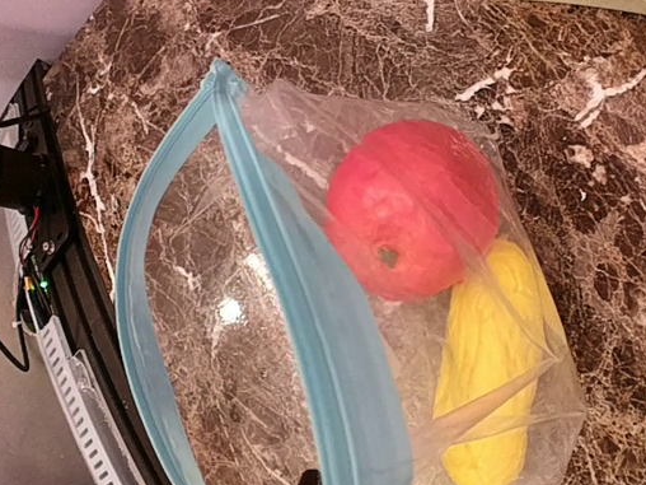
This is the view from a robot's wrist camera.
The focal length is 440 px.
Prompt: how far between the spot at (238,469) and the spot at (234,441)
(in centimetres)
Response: Approximately 2.1 centimetres.

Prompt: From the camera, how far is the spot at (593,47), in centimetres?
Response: Approximately 21.0 centimetres.

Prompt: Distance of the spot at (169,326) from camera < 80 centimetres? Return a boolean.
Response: True

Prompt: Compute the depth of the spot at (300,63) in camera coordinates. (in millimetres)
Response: Approximately 292 millimetres.

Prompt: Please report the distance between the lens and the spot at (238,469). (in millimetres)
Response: Approximately 266 millimetres.

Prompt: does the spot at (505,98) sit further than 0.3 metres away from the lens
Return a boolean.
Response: False

